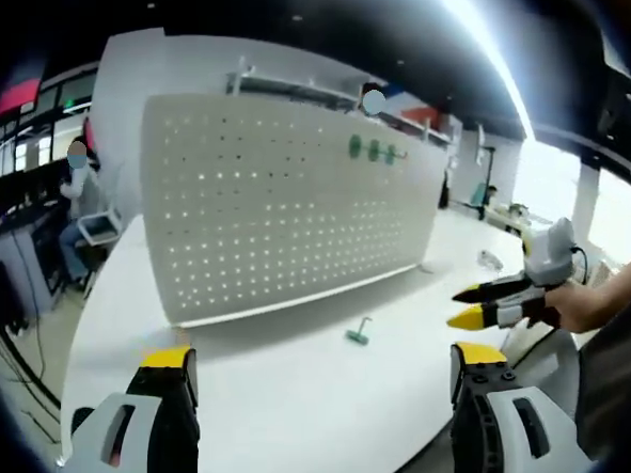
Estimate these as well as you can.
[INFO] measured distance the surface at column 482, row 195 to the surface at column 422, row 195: 190 centimetres
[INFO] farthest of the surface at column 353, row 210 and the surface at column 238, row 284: The surface at column 353, row 210
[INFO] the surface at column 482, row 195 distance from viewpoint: 181 centimetres
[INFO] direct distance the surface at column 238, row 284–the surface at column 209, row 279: 5 centimetres
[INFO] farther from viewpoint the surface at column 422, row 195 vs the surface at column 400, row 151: The surface at column 422, row 195
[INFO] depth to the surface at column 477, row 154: 164 centimetres
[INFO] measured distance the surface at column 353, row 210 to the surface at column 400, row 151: 18 centimetres
